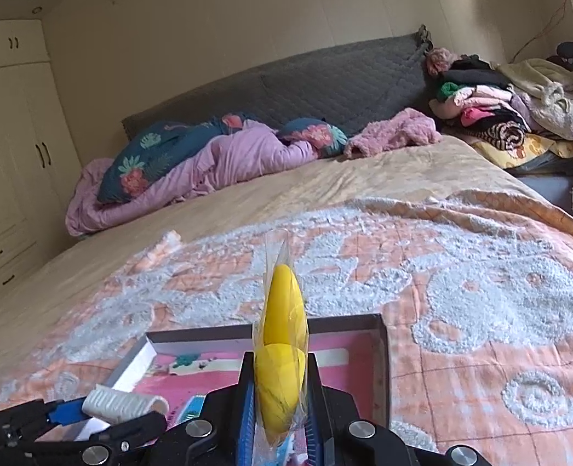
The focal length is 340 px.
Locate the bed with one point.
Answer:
[369,167]

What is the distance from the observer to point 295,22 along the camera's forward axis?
1.937 m

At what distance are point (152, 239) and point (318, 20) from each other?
1.785 m

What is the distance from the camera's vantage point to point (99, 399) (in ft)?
0.654

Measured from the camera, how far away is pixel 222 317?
46.3 centimetres

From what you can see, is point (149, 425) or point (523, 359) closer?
point (149, 425)

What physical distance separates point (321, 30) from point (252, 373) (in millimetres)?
2300

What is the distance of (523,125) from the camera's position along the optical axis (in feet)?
3.929

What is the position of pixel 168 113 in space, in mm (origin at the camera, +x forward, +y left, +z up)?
(2174, 811, 865)

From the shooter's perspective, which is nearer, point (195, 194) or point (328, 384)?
point (328, 384)

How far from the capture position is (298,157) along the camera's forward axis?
1.496m

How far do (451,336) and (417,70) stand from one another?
1.868 m

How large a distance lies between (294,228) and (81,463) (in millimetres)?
680

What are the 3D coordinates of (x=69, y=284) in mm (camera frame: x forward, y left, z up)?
(873, 666, -136)

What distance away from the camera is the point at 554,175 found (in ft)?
3.777

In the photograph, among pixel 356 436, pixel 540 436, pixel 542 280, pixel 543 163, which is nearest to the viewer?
pixel 356 436

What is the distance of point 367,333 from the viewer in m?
0.329

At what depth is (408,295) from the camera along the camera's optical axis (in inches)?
15.84
